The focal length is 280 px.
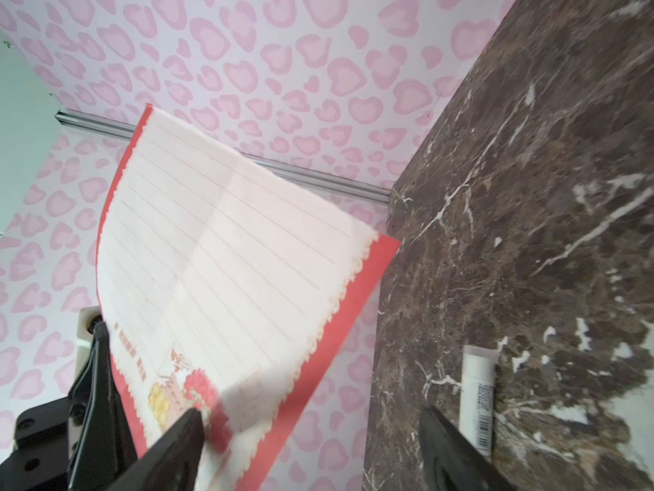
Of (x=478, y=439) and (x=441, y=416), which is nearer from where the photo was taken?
(x=441, y=416)

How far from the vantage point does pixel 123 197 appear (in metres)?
0.151

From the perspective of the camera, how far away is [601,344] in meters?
0.184

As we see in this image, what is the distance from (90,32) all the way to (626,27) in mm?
820

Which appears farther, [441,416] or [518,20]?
[518,20]

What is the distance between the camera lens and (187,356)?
107mm

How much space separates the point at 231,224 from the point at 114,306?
0.092 m

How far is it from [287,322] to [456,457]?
0.055 m

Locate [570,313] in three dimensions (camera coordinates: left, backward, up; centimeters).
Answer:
(-17.2, -20.7, -4.5)

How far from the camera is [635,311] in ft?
0.562

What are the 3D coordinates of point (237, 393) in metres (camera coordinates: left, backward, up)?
(0.030, -0.091, -0.047)

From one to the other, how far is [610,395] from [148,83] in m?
0.858

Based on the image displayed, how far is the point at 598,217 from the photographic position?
20.3cm

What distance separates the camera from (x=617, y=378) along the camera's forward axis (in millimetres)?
172

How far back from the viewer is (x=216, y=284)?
0.107 m

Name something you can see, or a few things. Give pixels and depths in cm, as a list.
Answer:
- white glue stick (478, 399): 24.9 cm

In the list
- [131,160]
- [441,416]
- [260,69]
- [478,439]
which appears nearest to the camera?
[441,416]

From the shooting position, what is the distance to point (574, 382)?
0.636 ft
